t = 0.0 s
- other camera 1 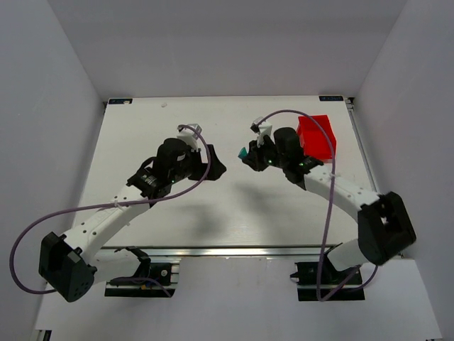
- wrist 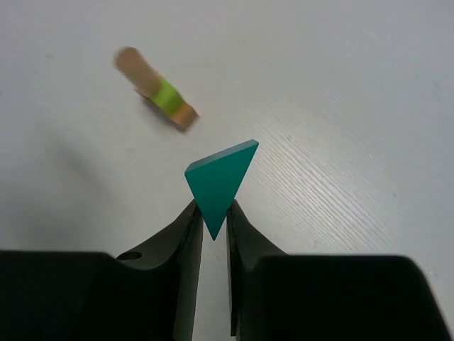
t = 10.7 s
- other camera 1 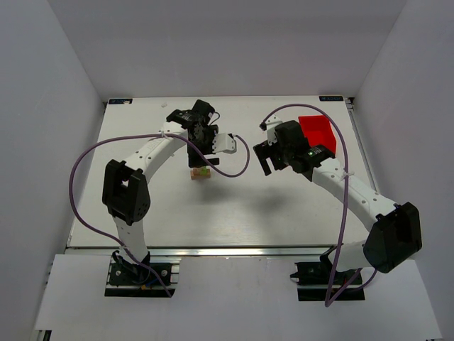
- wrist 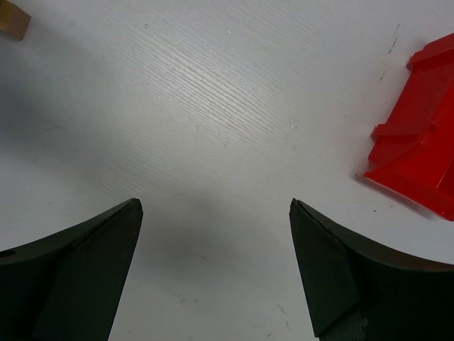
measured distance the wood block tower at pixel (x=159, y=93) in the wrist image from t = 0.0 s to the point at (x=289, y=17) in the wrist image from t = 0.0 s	18.3cm
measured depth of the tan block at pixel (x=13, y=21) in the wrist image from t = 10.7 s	24.7cm
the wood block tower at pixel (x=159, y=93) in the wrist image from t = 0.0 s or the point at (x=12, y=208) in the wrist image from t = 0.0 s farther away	The point at (x=12, y=208) in the wrist image from t = 0.0 s
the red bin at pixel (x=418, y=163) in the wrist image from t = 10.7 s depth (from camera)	32.6cm
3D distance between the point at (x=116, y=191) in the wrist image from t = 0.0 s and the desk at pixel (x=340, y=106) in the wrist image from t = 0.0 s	27.2cm
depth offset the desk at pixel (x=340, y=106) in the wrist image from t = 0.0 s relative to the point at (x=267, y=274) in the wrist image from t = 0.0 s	26.3cm
